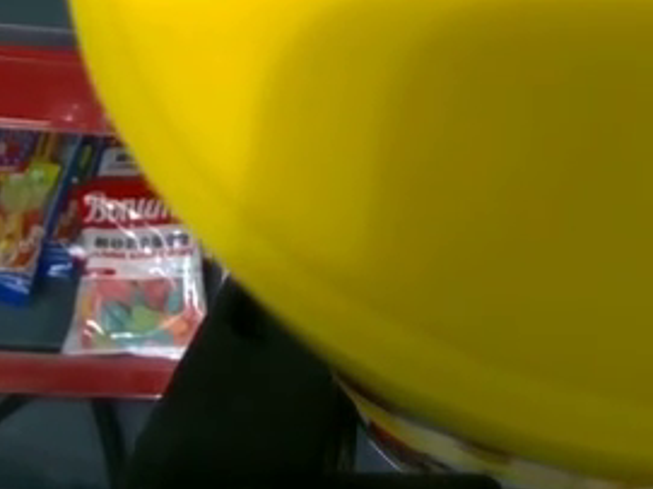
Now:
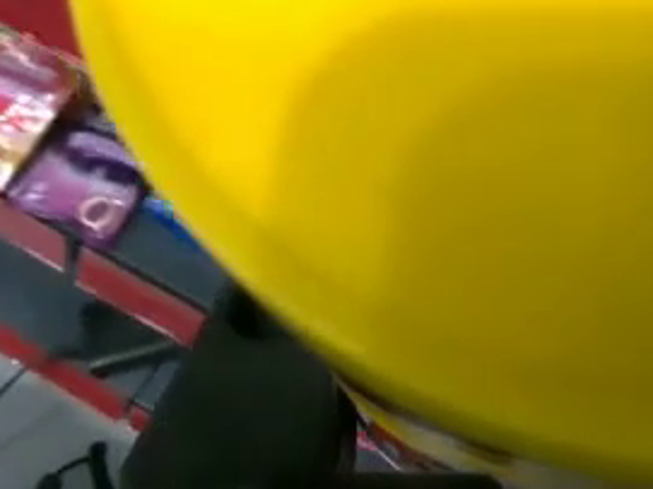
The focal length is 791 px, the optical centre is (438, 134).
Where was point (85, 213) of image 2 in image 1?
out of view
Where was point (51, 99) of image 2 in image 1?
out of view
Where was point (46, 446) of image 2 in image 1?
out of view
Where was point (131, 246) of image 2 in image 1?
out of view
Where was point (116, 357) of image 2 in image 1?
out of view
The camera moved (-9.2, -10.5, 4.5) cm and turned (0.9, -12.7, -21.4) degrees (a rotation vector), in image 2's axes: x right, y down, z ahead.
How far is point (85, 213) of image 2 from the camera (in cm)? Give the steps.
Same point in image 1: out of view, so can't triangulate
Estimated depth: about 74.3 cm
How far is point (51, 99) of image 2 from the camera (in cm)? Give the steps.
Same point in image 1: out of view, so can't triangulate
Estimated depth: about 78.7 cm
